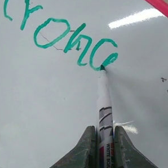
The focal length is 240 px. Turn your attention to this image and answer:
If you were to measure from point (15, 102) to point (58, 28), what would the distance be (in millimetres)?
92

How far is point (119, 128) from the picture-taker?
0.424 feet

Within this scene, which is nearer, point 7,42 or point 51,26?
point 51,26

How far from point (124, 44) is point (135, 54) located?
0.033 feet

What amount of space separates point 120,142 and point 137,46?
0.078 meters

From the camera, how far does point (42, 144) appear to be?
24.4cm

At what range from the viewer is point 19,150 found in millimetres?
270

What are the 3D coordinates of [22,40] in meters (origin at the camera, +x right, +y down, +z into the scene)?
(-0.049, -0.035, 0.210)

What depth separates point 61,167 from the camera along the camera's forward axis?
0.271ft

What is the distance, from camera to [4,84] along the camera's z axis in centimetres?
24.1

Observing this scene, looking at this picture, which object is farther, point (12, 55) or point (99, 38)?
point (12, 55)

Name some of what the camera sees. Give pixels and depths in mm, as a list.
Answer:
- white marker [105,113]: 145 mm

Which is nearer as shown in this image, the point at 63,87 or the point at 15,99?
the point at 63,87

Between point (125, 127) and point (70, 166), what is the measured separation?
0.368ft

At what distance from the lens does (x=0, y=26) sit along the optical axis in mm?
217

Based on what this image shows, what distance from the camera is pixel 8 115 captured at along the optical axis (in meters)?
0.256

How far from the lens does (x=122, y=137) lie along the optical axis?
0.374 ft

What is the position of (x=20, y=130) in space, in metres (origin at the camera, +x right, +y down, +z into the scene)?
(-0.064, 0.048, 0.255)
